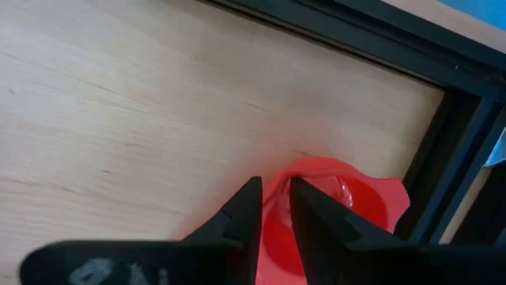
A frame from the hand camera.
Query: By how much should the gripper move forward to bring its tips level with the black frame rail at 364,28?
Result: 2.1cm.
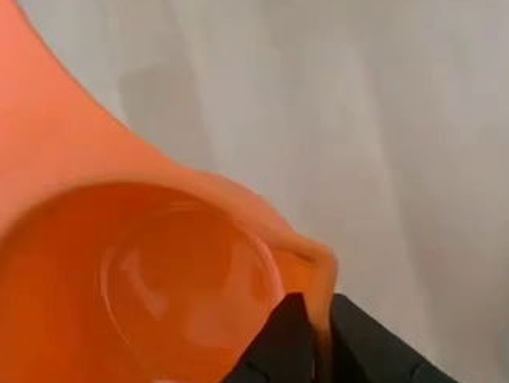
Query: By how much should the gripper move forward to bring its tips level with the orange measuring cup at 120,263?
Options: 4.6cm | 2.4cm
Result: 2.4cm
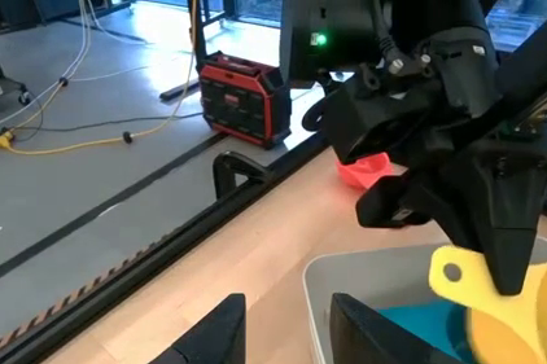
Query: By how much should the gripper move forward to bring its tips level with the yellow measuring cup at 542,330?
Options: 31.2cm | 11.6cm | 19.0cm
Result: 11.6cm
